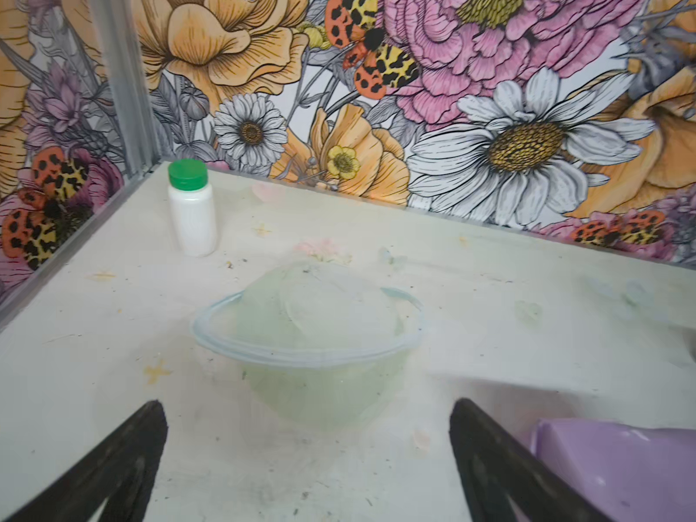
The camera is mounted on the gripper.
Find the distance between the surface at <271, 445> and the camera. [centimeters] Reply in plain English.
The surface at <271, 445> appears at a camera distance of 24.2 cm.
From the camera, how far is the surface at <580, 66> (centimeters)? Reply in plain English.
From the viewpoint of this photo, the surface at <580, 66> is 43.7 cm away.
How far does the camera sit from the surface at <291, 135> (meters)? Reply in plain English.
In camera coordinates, the surface at <291, 135> has a depth of 0.493 m.
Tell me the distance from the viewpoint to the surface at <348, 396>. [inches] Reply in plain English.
The camera is separated from the surface at <348, 396> by 11.3 in.
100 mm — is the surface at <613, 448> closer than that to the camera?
nope
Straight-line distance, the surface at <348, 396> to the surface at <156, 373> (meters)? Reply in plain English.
The straight-line distance between the surface at <348, 396> and the surface at <156, 373> is 0.179 m.
